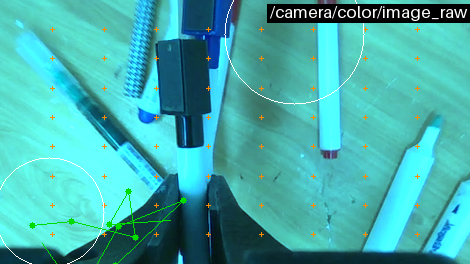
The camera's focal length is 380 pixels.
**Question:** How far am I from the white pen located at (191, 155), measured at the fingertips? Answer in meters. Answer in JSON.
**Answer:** {"answer_m": 0.032}

